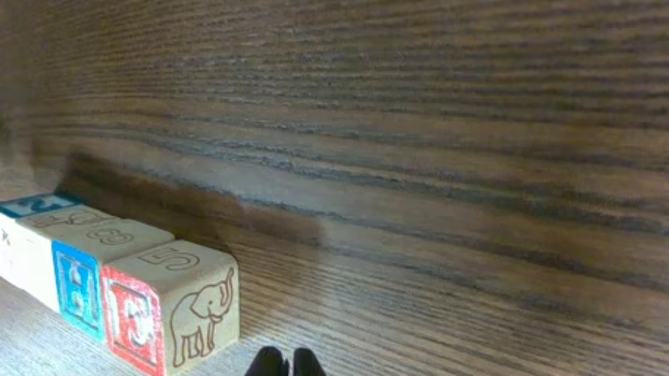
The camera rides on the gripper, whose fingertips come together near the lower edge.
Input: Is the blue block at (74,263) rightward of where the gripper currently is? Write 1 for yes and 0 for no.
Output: 0
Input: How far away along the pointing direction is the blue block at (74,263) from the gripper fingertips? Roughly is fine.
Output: 6 centimeters or so.
